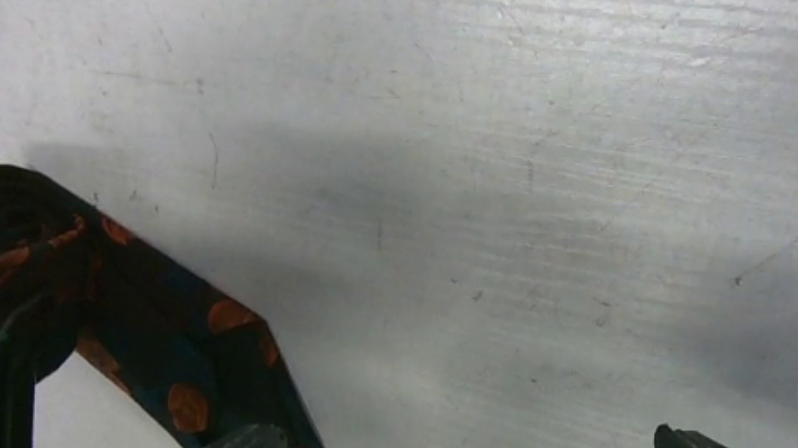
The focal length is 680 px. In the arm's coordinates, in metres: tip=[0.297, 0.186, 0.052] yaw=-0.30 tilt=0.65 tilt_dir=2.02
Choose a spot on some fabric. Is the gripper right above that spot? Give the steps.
Fabric: at (26, 265)
Where the gripper would land: (540, 330)
Gap right in the image ≈ -0.178 m
Gap up in the image ≈ 0.001 m
Image right, in the arm's axes = (cos(yaw), sin(yaw)) = (cos(-0.30), sin(-0.30)) = (0.955, -0.296)
Image up, in the arm's axes = (-sin(yaw), cos(yaw)) = (0.296, 0.955)
Move = gap right × image right + gap up × image up = -0.178 × (0.955, -0.296) + 0.001 × (0.296, 0.955) = (-0.170, 0.054) m
Target = tip + move = (0.297, 0.186) + (-0.170, 0.054) = (0.127, 0.240) m
Distance to move = √((-0.170)² + 0.054²) = 0.178 m
Lined up (within 0.02 m)? 0.178 ≥ 0.02, so no
